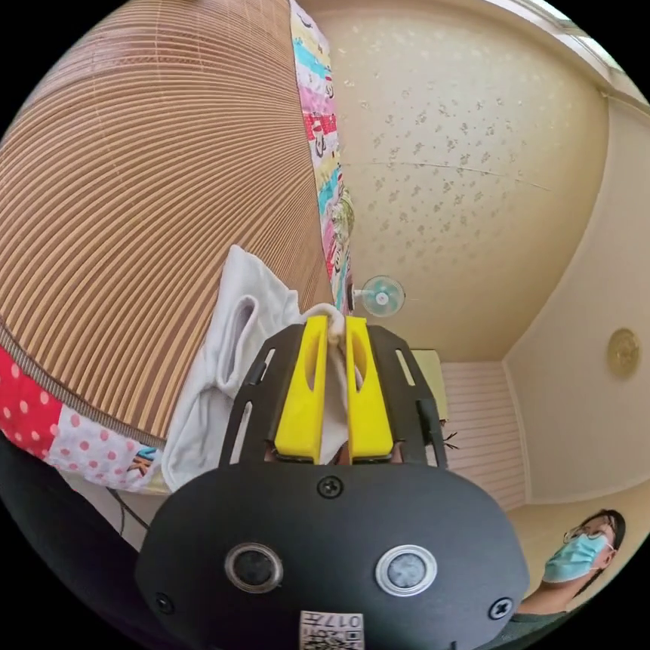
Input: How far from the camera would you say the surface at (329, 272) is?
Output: 3.6 ft
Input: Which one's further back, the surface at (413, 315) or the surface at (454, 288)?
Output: the surface at (413, 315)
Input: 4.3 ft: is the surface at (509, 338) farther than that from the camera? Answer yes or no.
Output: yes
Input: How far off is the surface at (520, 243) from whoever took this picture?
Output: 4.6 ft
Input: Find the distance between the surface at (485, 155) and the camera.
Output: 3.1 ft
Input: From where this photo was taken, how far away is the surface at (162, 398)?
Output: 0.6 ft
